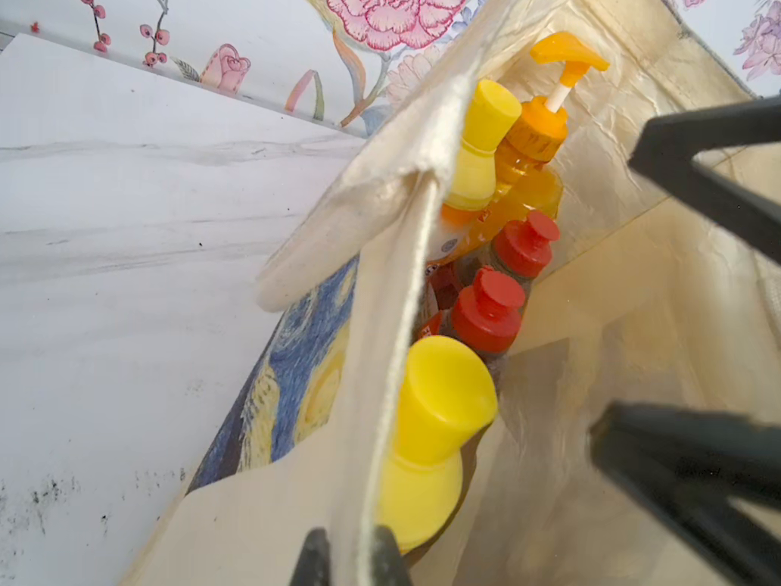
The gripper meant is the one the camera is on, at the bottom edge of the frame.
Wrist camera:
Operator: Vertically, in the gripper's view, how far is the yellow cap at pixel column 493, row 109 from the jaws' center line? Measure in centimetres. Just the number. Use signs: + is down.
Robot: -3.9
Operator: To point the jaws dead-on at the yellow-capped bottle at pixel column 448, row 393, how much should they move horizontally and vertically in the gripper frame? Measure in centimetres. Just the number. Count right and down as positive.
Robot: [2.4, -0.4]
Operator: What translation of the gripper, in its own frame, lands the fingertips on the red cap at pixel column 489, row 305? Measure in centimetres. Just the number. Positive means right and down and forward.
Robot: [5.9, 2.4, 12.8]
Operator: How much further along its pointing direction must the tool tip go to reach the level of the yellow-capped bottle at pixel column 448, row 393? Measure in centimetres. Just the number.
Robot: 3.9
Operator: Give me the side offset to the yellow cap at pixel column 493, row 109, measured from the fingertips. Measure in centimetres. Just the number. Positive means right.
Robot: 7.2
